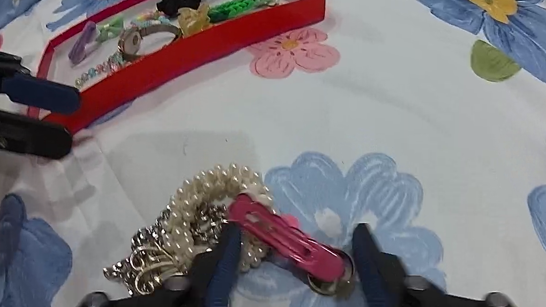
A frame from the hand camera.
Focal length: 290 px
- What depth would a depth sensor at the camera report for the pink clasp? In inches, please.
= 4.7
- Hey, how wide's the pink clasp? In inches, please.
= 0.5
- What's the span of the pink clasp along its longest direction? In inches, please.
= 2.4
